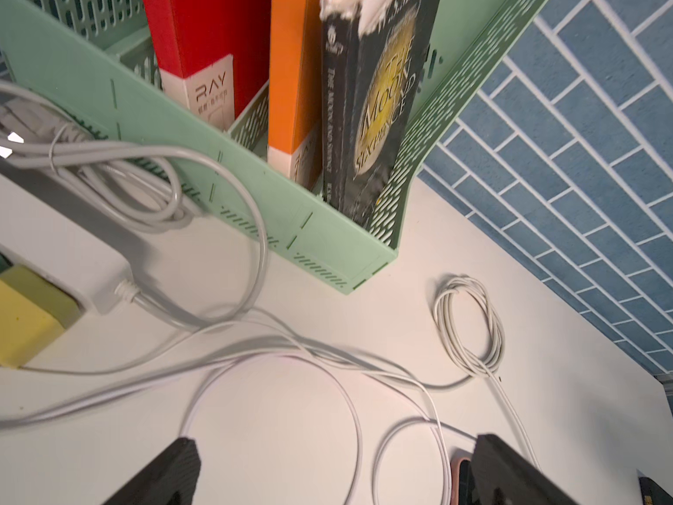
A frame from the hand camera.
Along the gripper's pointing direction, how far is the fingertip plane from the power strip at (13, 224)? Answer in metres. 0.098 m
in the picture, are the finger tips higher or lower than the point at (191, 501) higher
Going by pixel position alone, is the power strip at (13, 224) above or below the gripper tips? above
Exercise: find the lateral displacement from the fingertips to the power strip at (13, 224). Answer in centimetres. left 18.7 cm
